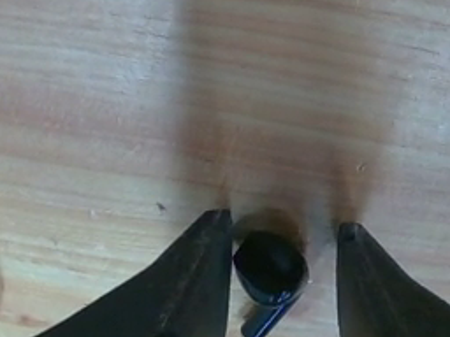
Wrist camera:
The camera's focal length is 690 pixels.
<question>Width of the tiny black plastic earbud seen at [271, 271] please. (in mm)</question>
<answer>It measures about 14 millimeters.</answer>
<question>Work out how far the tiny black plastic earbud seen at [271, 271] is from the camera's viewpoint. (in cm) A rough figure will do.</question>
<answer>Roughly 15 centimeters.</answer>
